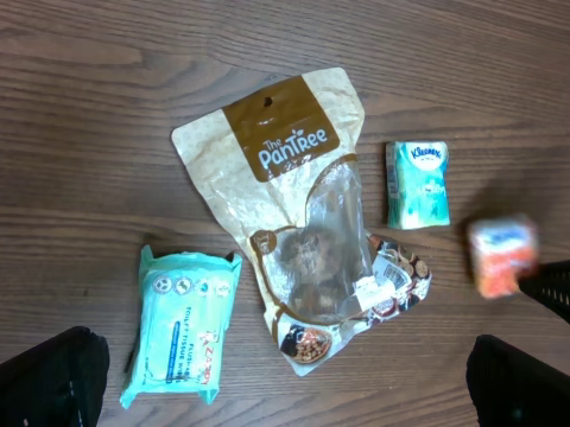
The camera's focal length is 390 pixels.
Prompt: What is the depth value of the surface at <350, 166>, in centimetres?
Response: 29.8 centimetres

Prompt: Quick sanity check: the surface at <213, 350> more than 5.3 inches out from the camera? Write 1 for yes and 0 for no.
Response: 1

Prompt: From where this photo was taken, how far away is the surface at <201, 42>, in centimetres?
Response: 29.1 centimetres

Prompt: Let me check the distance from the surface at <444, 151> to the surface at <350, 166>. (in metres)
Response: 0.096 metres

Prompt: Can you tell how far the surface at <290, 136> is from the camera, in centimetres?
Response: 28.7 centimetres

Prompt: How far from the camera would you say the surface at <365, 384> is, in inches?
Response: 14.9 inches

